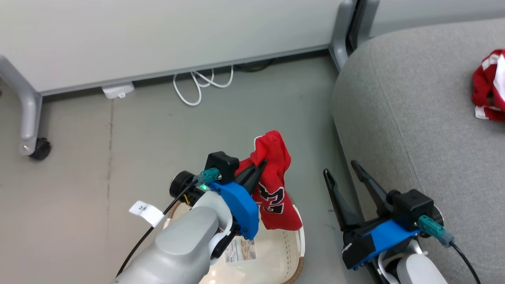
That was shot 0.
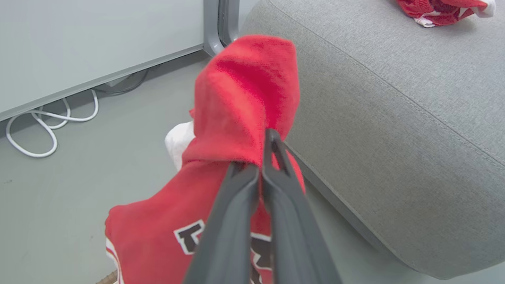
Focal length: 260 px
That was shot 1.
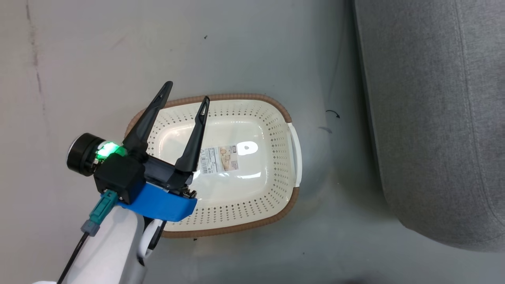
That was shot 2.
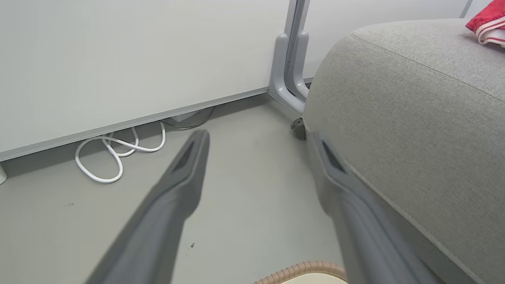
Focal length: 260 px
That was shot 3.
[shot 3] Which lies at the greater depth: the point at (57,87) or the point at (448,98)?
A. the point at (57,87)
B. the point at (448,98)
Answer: A
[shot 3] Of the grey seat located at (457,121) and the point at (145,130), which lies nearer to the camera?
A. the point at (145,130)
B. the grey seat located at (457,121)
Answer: B
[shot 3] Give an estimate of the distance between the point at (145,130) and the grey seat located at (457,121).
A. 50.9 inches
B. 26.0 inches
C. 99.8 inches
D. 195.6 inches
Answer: B
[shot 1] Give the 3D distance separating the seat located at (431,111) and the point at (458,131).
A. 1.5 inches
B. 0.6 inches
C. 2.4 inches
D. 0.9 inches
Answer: A
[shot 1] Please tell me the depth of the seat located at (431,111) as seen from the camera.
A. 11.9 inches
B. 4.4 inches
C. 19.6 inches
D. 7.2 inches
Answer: A
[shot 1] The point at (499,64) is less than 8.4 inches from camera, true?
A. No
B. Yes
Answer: A
